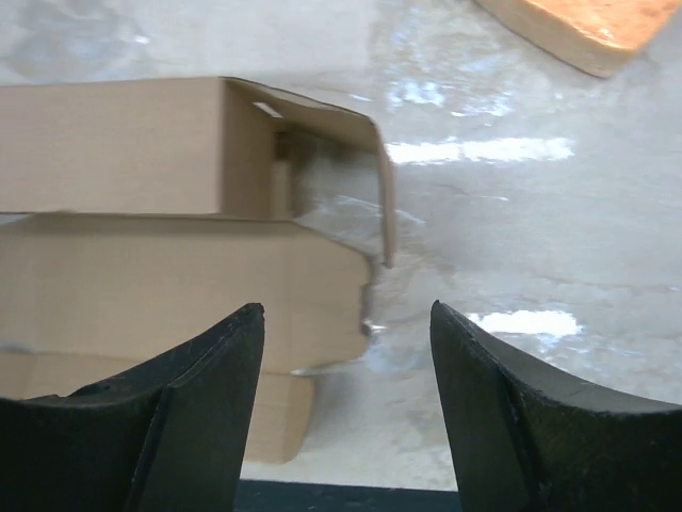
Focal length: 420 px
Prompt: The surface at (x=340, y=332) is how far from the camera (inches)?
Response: approx. 10 inches

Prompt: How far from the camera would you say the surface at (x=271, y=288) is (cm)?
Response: approx. 25 centimetres

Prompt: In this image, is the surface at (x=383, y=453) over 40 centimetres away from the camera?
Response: nope

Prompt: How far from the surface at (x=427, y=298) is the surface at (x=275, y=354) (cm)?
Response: approx. 10 centimetres

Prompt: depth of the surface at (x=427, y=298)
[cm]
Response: approx. 23 centimetres

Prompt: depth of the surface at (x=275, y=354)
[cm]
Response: approx. 25 centimetres

